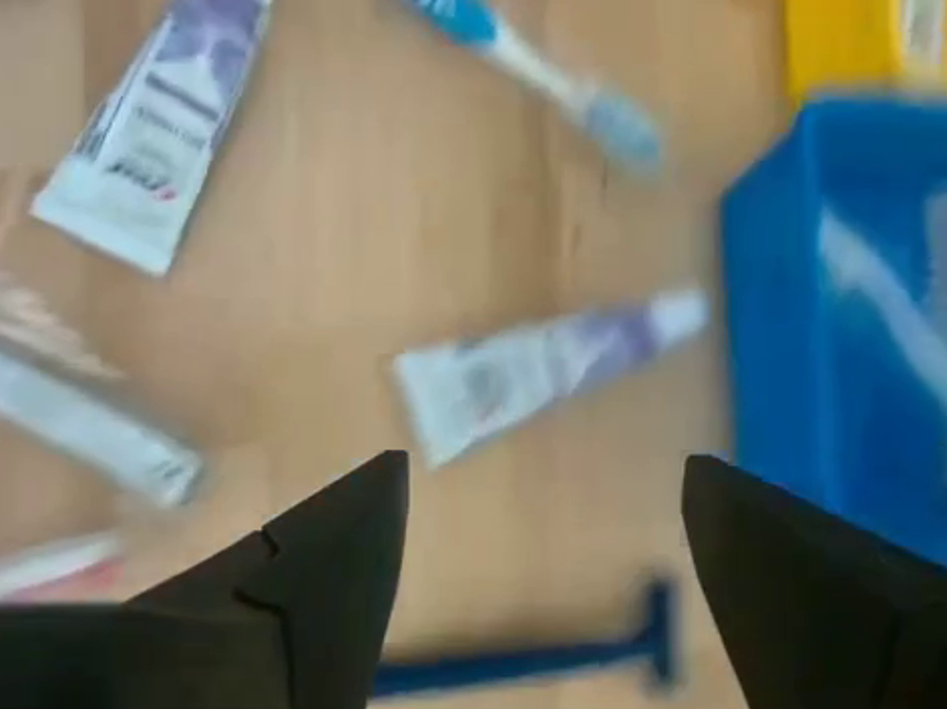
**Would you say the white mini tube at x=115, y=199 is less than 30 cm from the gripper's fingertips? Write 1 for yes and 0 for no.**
1

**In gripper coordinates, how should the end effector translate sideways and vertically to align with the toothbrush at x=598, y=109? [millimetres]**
Right by 22 mm and up by 59 mm.

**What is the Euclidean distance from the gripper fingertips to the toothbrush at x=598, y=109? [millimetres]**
142 mm.

